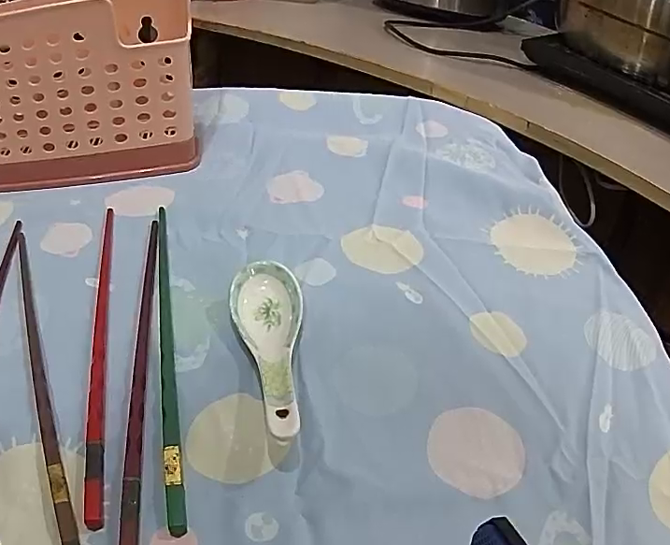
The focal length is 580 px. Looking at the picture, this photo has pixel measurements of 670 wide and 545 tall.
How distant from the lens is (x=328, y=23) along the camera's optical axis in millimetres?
813

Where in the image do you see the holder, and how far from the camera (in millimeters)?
(76, 97), 380 millimeters

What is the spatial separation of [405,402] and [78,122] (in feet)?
1.011

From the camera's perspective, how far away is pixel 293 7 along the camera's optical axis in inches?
35.16

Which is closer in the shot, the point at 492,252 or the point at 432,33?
the point at 492,252

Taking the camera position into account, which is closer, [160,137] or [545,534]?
[545,534]

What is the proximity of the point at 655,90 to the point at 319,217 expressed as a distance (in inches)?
21.10

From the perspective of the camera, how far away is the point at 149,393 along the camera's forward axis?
10.05 inches

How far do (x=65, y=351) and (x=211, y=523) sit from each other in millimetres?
126

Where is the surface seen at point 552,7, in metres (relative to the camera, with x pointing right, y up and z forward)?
(0.468, 0.562, 1.067)

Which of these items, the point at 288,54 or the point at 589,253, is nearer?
the point at 589,253

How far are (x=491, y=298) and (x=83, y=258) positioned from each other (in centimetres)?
24.6

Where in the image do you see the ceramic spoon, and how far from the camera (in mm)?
(272,340), 287 mm

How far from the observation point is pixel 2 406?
237mm

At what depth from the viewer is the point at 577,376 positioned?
289mm

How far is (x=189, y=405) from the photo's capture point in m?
0.252

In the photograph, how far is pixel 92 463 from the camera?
0.711 feet

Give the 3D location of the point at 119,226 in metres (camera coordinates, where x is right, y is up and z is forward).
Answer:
(-0.141, 0.033, 0.366)

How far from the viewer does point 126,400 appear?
25.0 cm
